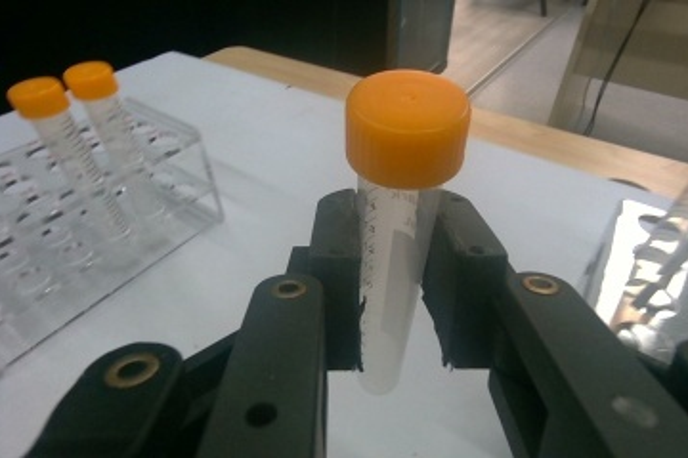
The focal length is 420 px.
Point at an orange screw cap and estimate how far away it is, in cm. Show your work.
Position in the image: (88, 79)
Opposite edges: (69, 88), (114, 73)
Size in the image = √((114 − 69)² + (88 − 73)²) = 47 px
True size ≈ 2.1 cm
Distance from the camera = focal length × true size ÷ size in the image = 420 × 2.1 ÷ 47 = 18.8 cm
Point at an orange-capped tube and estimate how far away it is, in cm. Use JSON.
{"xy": [408, 113], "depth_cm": 5.8}
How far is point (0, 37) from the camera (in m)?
0.660
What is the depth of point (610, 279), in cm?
16.6
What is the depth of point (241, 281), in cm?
25.9
